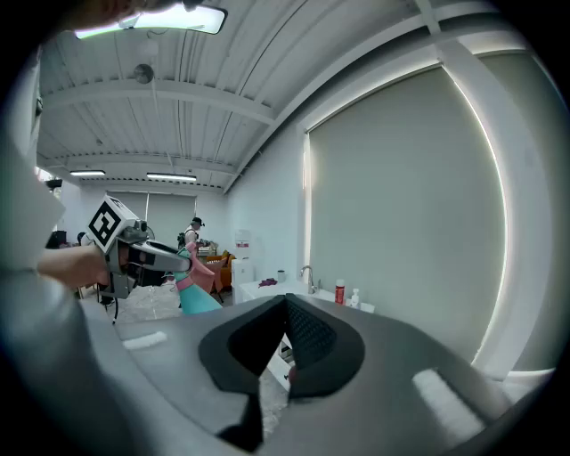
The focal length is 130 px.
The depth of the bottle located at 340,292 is 3 feet.
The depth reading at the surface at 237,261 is 7 feet.
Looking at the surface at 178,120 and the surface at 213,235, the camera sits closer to the surface at 178,120.
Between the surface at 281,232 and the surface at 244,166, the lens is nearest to the surface at 281,232.
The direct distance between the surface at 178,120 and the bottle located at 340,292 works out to 10 feet.
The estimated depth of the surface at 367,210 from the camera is 3 feet.
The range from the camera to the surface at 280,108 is 5 feet.
